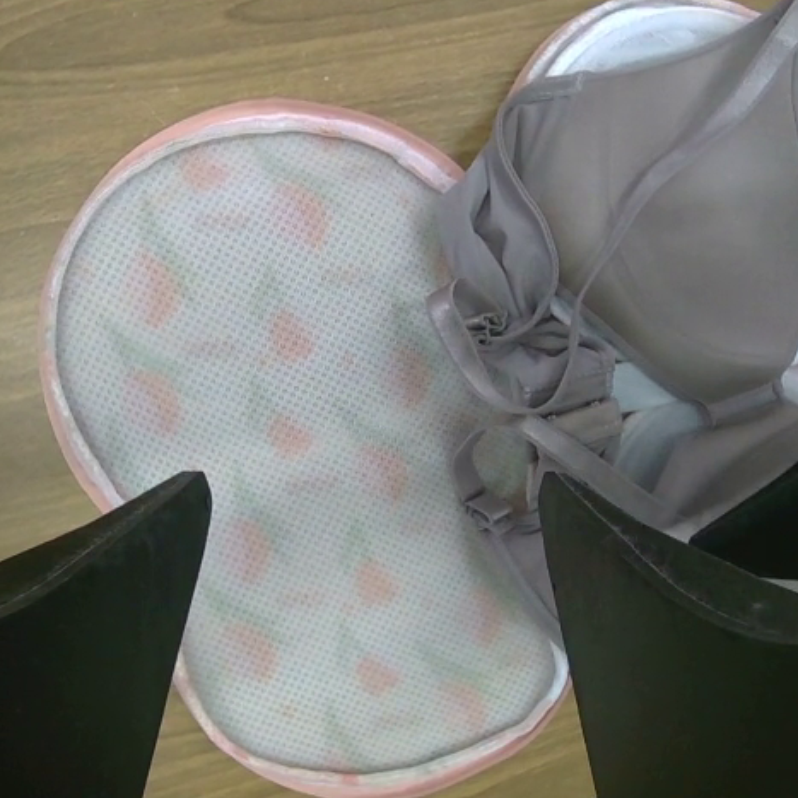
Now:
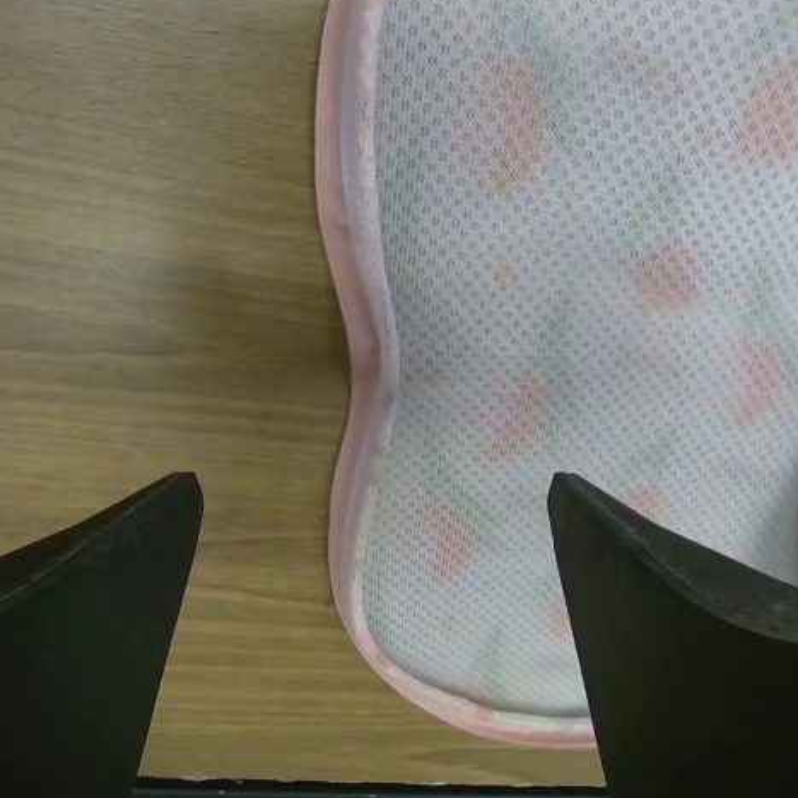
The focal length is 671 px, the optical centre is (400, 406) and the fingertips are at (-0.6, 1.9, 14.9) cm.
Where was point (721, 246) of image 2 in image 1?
[308, 407]
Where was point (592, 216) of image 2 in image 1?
[226, 422]
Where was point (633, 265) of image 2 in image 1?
[264, 437]
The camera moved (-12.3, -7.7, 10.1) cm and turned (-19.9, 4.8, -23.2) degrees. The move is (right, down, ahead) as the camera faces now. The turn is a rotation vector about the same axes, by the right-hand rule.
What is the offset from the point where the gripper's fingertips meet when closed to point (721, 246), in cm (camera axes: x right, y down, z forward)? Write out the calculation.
Same point in image 1: (308, 407)
Lens distortion: small
Without the rotation = (308, 407) rotated by (19.9, -4.8, 23.2) degrees = (300, 116)
Disparity in x = 300 - 721 = -421 px
Pixels from centre = 300 - 400 = -100 px
Depth = (focal length * move right - pixels from centre * move ahead) / disparity = (671 * (-12.3) - (-100) * 10.1) / (-421) = (-8253.3 - (-1010)) / (-421) = -7243.3 / (-421) = 17.2 cm
Right of the camera = (x - centre x) * depth / focal length = (721 - 400) * 17.2 / 671 = 8.2 cm
Down from the camera = (y - centre y) * depth / focal length = (246 - 406) * 17.2 / 671 = -4.1 cm
From the fingertips = (right, down, depth) - fingertips = (8.2, -4.1, 17.2) - (-0.6, 1.9, 14.9) = (8.8, -6.0, 2.3) cm
Would the fingertips close on that exact spot? no
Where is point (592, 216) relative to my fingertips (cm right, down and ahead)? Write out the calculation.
Same point in image 1: (226, 422)
Lens distortion: small
Without the rotation = (226, 422) rotated by (19.9, -4.8, 23.2) degrees = (209, 93)
Disparity in x = 209 - 592 = -383 px
Pixels from centre = 209 - 400 = -191 px
Depth = (focal length * move right - pixels from centre * move ahead) / disparity = (671 * (-12.3) - (-191) * 10.1) / (-383) = (-8253.3 - (-1929.1)) / (-383) = -6324.2 / (-383) = 16.5 cm
Right of the camera = (x - centre x) * depth / focal length = (592 - 400) * 16.5 / 671 = 4.7 cm
Down from the camera = (y - centre y) * depth / focal length = (216 - 406) * 16.5 / 671 = -4.7 cm
From the fingertips = (right, down, depth) - fingertips = (4.7, -4.7, 16.5) - (-0.6, 1.9, 14.9) = (5.3, -6.6, 1.6) cm
Would the fingertips close on that exact spot? no
